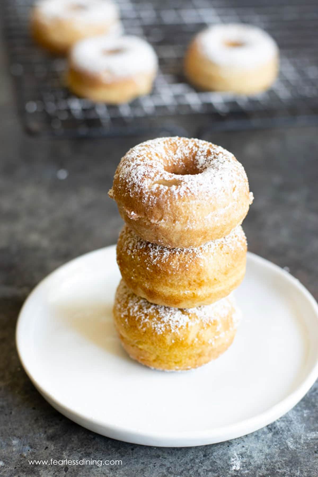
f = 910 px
### Estimate the donut at x=181, y=191's real width, not how big it looks in the image. I need it in mm.
75

### Quick check: width of the stack of donut at x=179, y=250 in mm?
71

### For a 200 millimeters opening, is the donut sitting on rack at x=232, y=59 narrow enough? Return a boolean.
True

### length the bottom donut at x=173, y=330 please
I need it in mm.
69

